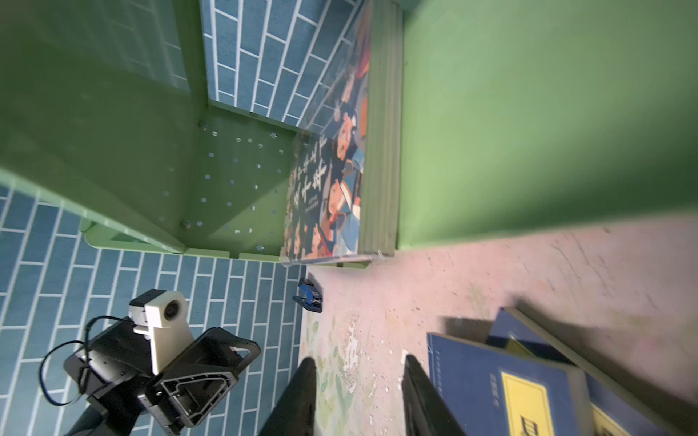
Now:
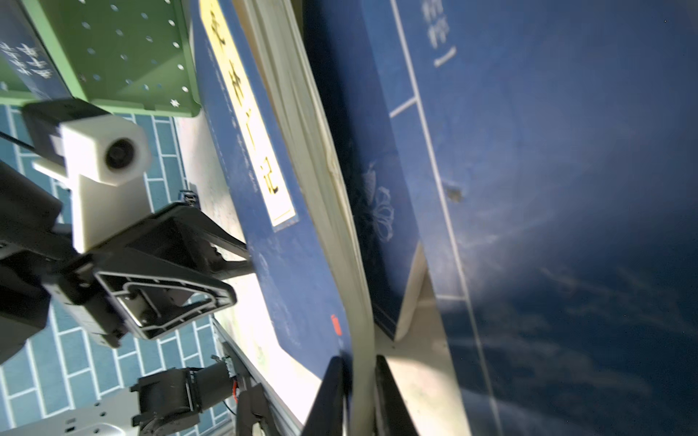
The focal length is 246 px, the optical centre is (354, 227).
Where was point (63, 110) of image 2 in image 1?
moved
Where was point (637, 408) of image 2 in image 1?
out of view
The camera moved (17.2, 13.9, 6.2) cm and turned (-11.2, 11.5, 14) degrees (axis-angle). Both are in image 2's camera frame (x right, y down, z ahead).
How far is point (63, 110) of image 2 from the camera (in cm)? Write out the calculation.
In image 1: it moved, so can't triangulate
Depth ≈ 13.4 cm
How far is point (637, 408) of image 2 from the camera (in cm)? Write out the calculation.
In image 1: out of view, so can't triangulate
Depth ≈ 4.5 cm
